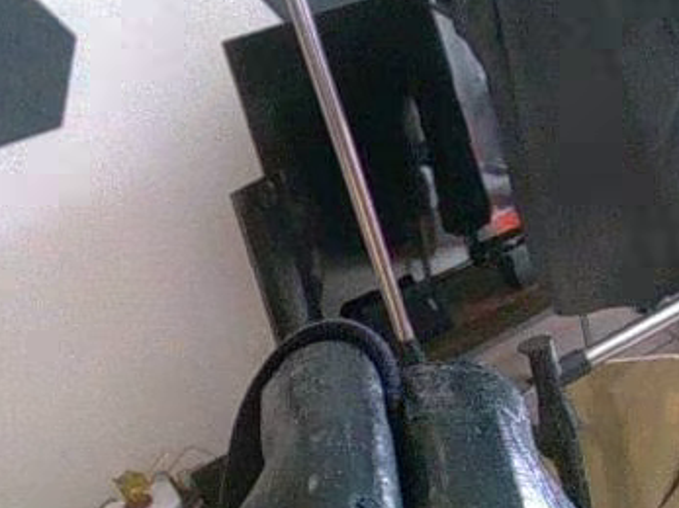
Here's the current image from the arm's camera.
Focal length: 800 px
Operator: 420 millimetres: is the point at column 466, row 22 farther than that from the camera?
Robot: yes
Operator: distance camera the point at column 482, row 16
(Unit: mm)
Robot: Somewhere near 952 millimetres.
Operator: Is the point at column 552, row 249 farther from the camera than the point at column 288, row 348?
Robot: yes
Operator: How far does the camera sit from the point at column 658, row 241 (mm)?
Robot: The point at column 658, row 241 sits about 909 millimetres away.
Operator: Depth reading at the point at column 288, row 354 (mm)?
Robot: About 93 millimetres from the camera.
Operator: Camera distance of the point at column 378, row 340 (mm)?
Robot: That's 93 millimetres.
